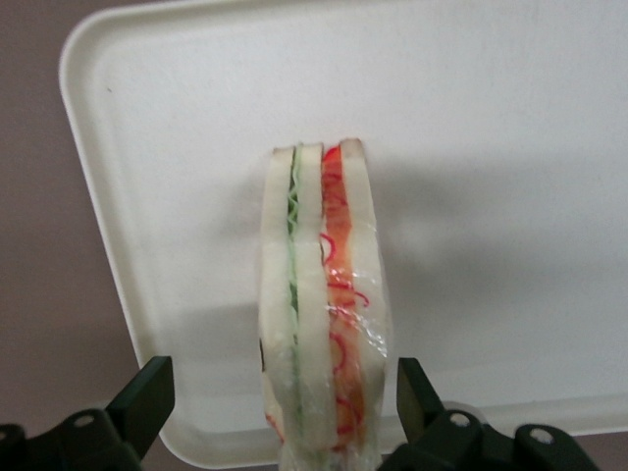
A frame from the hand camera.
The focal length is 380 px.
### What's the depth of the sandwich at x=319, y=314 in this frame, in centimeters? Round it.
14 cm

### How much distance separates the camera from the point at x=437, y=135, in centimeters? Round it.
20 cm

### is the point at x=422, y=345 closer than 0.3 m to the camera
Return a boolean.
true

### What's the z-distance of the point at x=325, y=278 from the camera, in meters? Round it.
0.14 m

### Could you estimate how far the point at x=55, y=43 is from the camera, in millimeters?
189 mm

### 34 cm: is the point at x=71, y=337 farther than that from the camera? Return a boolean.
false

